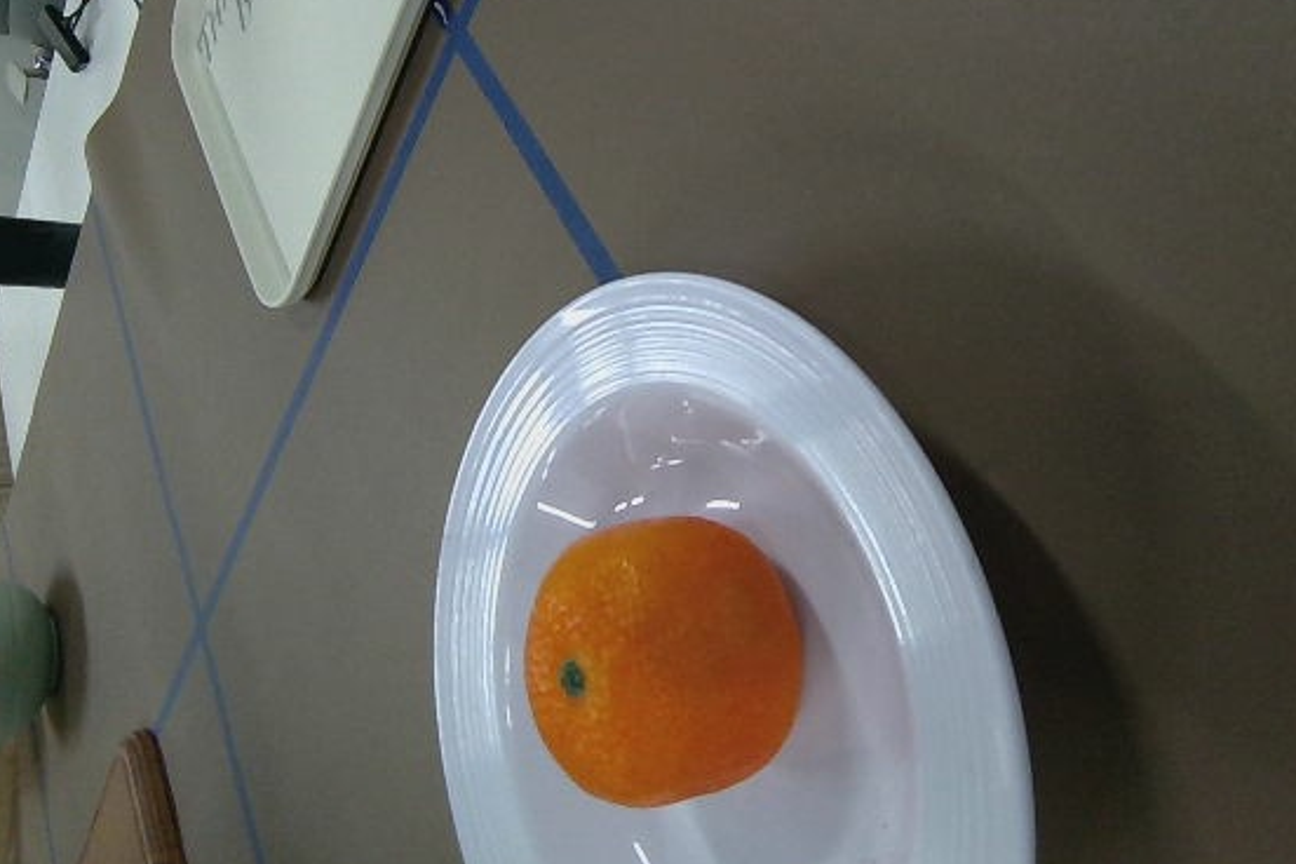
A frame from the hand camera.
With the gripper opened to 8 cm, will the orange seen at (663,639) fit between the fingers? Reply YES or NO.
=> YES
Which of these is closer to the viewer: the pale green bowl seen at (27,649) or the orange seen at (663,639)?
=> The orange is in front.
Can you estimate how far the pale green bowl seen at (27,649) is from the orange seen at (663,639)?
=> Estimated: 817 mm.
